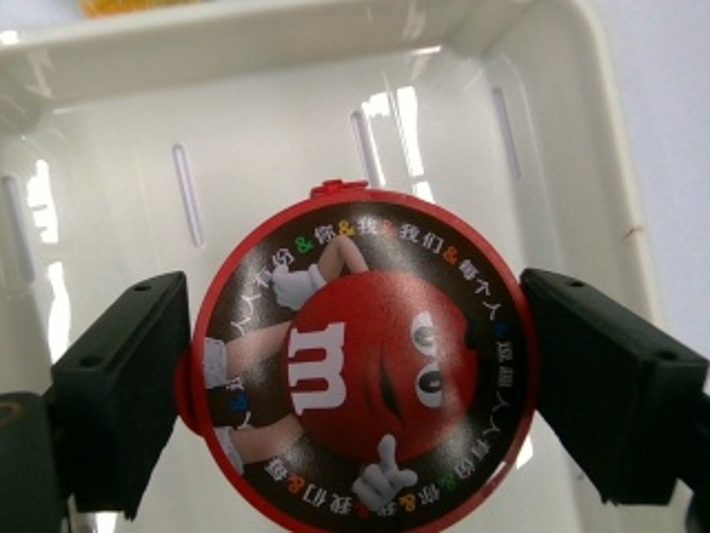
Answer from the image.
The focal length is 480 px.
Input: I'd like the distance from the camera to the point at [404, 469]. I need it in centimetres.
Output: Approximately 8.4 centimetres.
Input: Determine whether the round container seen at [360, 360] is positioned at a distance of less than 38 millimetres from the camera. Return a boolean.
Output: false
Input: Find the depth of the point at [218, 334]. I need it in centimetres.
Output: It's roughly 8.1 centimetres from the lens.
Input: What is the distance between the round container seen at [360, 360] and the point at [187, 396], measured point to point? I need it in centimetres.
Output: Somewhere around 3.2 centimetres.
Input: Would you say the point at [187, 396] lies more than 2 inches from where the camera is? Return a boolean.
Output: true
